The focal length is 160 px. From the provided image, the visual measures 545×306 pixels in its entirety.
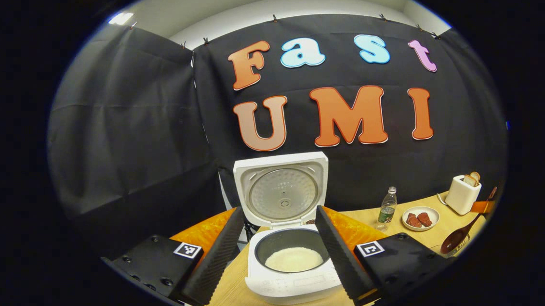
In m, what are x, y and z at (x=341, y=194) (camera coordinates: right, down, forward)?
(0.353, 0.243, 0.707)

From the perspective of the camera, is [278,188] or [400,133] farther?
[400,133]

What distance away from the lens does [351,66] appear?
56.5cm

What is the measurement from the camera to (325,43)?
23.13 inches

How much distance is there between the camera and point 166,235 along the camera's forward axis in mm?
495

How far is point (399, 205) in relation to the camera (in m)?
0.584

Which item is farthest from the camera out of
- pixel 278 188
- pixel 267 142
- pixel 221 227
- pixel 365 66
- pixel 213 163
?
pixel 213 163

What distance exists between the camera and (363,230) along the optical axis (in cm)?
8.7

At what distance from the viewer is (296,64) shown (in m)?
0.681

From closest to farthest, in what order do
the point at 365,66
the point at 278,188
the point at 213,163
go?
the point at 278,188
the point at 365,66
the point at 213,163

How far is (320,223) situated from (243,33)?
48.49 inches

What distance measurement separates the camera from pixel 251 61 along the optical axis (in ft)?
2.538

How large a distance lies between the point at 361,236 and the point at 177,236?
0.129m

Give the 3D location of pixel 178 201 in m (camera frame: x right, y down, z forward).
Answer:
(-0.463, 0.278, 0.623)

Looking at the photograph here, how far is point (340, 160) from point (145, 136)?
0.909 metres

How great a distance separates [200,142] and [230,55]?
0.702 meters

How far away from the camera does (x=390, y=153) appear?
583mm

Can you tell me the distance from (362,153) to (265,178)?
51.4cm

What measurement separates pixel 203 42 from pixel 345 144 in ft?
4.763

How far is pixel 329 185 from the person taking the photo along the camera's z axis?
2.388 ft

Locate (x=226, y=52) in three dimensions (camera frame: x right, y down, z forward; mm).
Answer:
(-334, -803, 830)

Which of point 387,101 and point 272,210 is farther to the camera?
point 387,101

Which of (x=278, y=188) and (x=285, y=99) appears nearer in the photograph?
(x=278, y=188)
